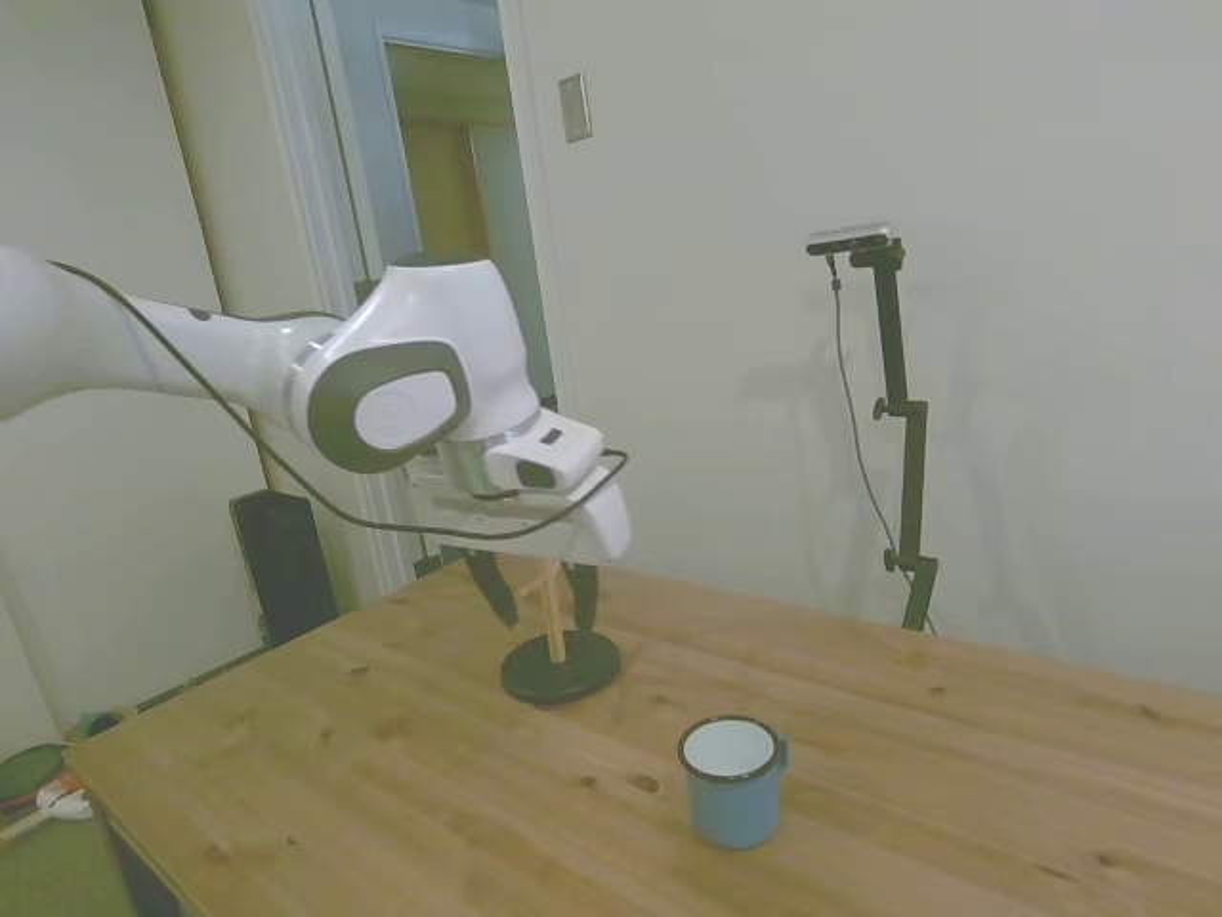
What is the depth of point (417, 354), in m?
0.489
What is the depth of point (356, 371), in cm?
47.1
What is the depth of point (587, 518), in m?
0.575
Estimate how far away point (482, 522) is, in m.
0.632
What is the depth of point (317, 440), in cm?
48.1
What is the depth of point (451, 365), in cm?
50.5
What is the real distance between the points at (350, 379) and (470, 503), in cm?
18.9
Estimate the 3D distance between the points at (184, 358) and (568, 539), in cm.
30.1
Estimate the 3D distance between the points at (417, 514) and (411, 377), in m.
0.208
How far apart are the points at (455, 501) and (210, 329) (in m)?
0.225
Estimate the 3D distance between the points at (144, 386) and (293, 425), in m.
0.101
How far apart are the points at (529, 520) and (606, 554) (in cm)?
6.9
